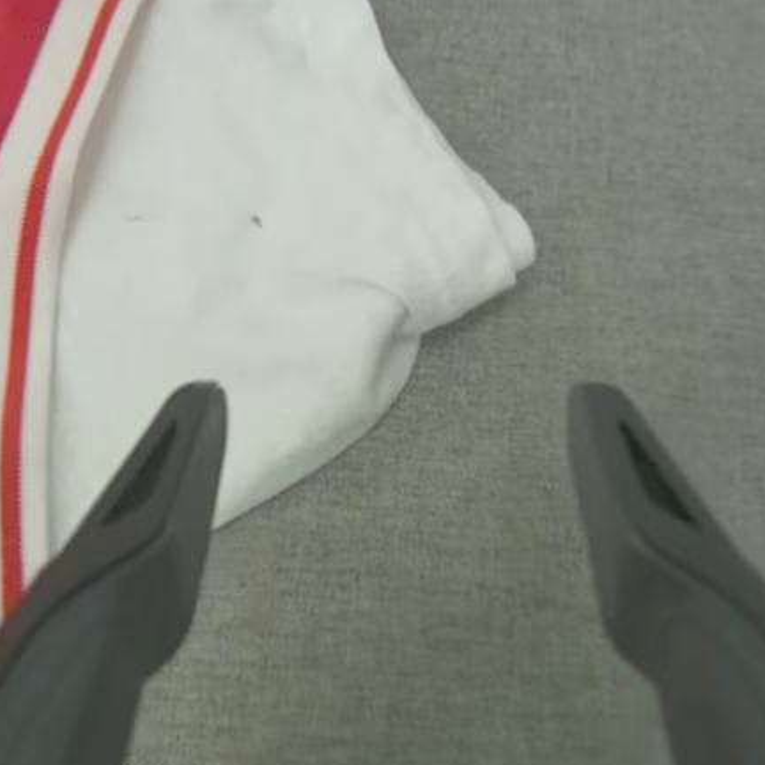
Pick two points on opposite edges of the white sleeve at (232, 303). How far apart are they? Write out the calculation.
Actual size: about 9.2 cm
Edges: (104, 112), (334, 454)
Size in the image = sqrt((334 - 104)^2 + (454 - 112)^2) = 412 px
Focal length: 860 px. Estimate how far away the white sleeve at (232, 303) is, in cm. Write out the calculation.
Depth = focal length * actual size / size in the image = 860 * 9.2 / 412 = 19.2 cm
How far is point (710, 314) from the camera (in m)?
0.200
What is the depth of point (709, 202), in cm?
21.0
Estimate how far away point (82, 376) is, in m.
0.175
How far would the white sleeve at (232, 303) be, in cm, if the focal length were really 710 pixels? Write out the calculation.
Depth = focal length * actual size / size in the image = 710 * 9.2 / 412 = 15.9 cm
